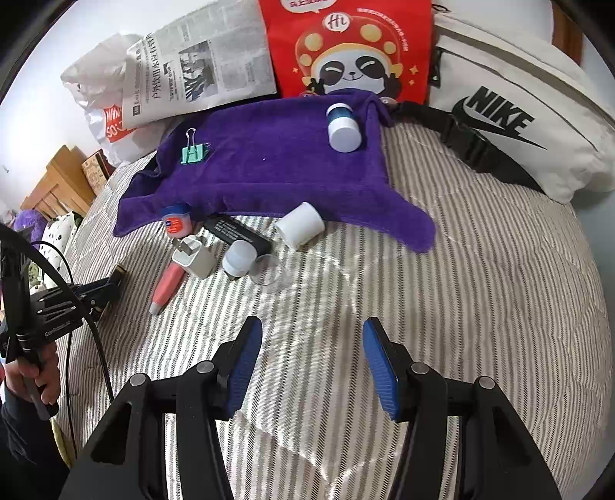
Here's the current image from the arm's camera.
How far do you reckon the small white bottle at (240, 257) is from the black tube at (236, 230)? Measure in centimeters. 4.3 cm
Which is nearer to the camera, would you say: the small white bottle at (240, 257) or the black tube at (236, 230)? the small white bottle
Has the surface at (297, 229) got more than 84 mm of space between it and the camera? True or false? true
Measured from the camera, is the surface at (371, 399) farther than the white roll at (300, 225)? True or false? false
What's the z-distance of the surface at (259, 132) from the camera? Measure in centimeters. 30.6 cm
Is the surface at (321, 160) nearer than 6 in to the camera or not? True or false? false
